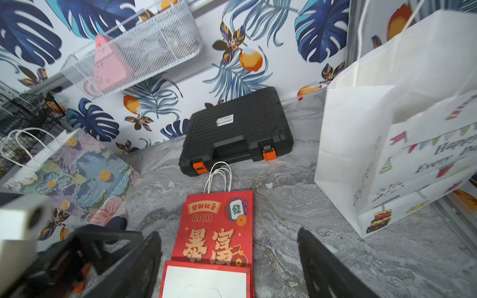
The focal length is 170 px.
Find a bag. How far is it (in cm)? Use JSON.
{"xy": [398, 142], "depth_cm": 18.3}
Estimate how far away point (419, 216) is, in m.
0.324
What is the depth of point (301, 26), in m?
0.541
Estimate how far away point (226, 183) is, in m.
0.531
